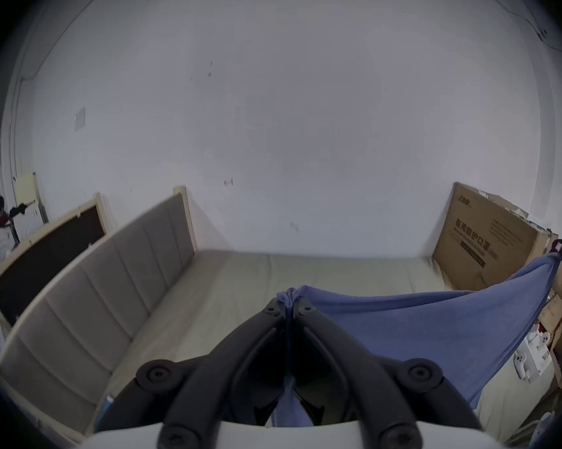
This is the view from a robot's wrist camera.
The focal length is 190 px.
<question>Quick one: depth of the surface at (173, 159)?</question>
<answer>87.7 centimetres</answer>
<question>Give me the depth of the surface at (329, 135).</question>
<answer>76.7 centimetres</answer>
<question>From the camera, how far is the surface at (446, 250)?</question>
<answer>78.5 centimetres</answer>
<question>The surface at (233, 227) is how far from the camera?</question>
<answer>102.2 centimetres</answer>
